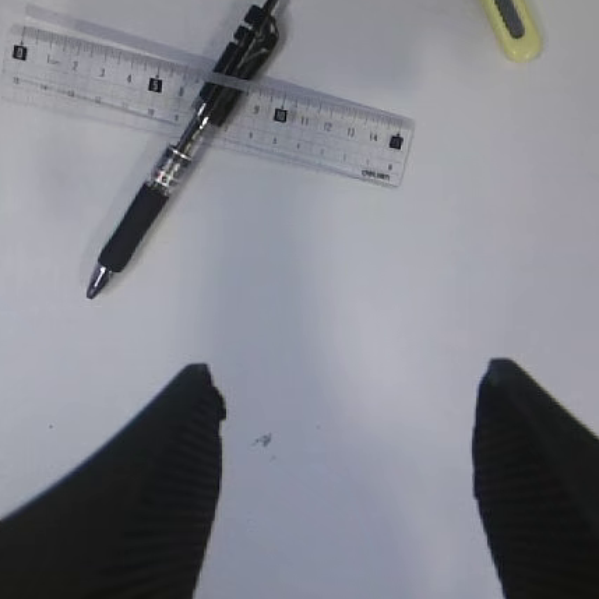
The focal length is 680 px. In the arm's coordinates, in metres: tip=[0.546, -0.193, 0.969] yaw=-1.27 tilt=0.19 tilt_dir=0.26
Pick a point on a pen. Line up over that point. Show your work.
Pen: at (256, 37)
Going straight down, the gripper lands at: (332, 200)
Offset right in the image: about -0.031 m
Offset up in the image: about 0.067 m
Image right, in the arm's axes = (cos(yaw), sin(yaw)) = (cos(-1.27), sin(-1.27)) = (0.296, -0.955)
Image up, in the arm's axes = (-sin(yaw), cos(yaw)) = (0.955, 0.296)
Move = offset right * image right + offset up * image up = -0.031 * (0.296, -0.955) + 0.067 * (0.955, 0.296) = (0.055, 0.049) m
New position = tip + move = (0.546, -0.193) + (0.055, 0.049) = (0.601, -0.144) m
Length of the move = sqrt(0.055^2 + 0.049^2) = 0.074 m
Lined up to begin with (within 0.02 m)? 0.074 >= 0.02, so no
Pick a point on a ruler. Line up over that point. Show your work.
Ruler: at (60, 71)
Going straight down, the gripper lands at: (332, 200)
Offset right in the image: about -0.105 m
Offset up in the image: about 0.053 m
Image right, in the arm's axes = (cos(yaw), sin(yaw)) = (cos(-1.27), sin(-1.27)) = (0.296, -0.955)
Image up, in the arm's axes = (-sin(yaw), cos(yaw)) = (0.955, 0.296)
Move = offset right * image right + offset up * image up = -0.105 * (0.296, -0.955) + 0.053 * (0.955, 0.296) = (0.020, 0.116) m
New position = tip + move = (0.546, -0.193) + (0.020, 0.116) = (0.566, -0.077) m
Length of the move = sqrt(0.020^2 + 0.116^2) = 0.118 m
Lined up to begin with (within 0.02 m)? 0.118 >= 0.02, so no
